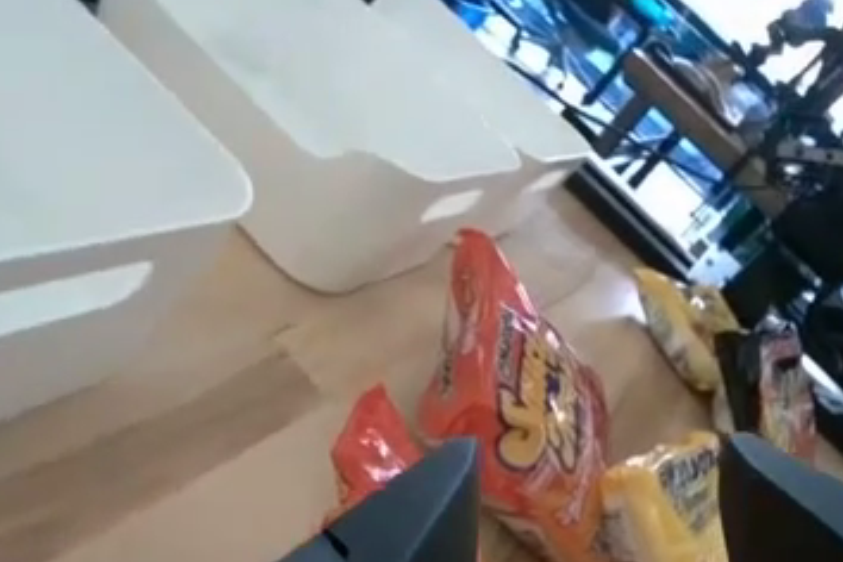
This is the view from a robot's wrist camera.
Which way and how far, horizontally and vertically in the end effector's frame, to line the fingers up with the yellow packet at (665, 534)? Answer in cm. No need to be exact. 5 cm to the right; 13 cm down
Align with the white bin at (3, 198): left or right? Left
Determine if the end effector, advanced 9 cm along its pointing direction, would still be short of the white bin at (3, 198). Yep
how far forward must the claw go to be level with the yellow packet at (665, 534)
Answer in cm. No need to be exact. 17 cm
